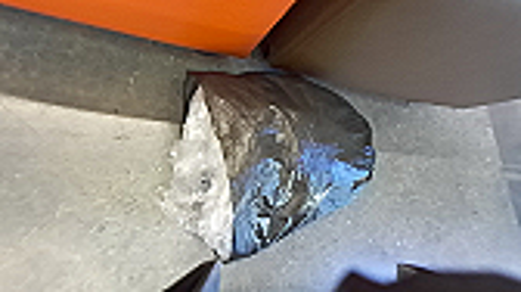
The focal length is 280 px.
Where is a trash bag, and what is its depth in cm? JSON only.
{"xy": [274, 153], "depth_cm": 39.4}
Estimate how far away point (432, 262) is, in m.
0.807
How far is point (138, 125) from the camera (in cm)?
52.7
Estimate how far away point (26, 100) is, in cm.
46.4
